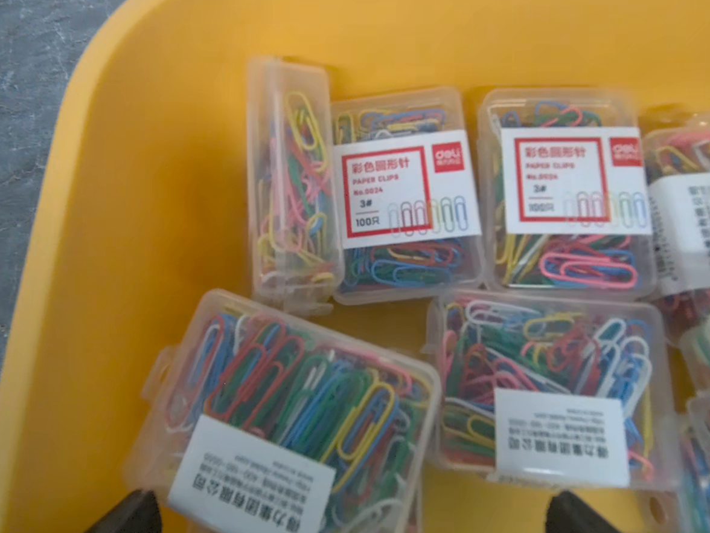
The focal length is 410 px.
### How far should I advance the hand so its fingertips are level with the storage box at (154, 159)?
2.4 inches

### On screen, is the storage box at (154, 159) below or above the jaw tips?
above

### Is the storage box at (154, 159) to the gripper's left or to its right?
left

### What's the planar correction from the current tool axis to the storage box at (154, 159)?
left: 2.3 inches and up: 2.5 inches

